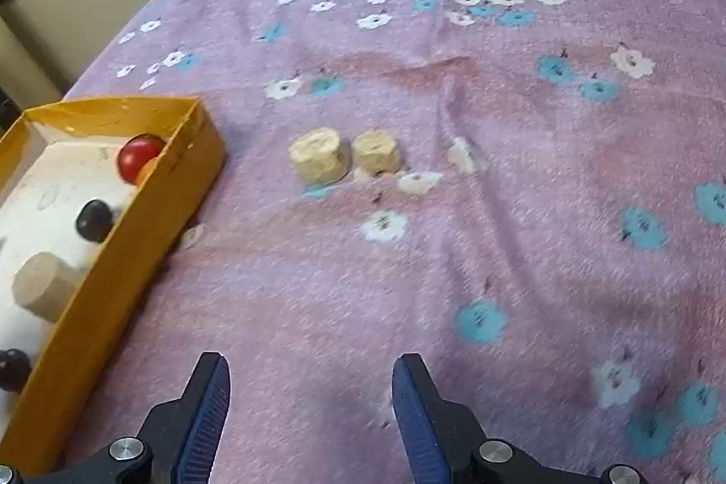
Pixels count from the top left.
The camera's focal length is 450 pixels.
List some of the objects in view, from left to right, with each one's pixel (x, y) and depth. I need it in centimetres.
beige wooden block: [45, 285], 21.9 cm
black ball: [96, 219], 25.2 cm
red ball: [139, 150], 25.9 cm
beige wooden block: [319, 157], 21.5 cm
beige wooden block: [375, 151], 20.6 cm

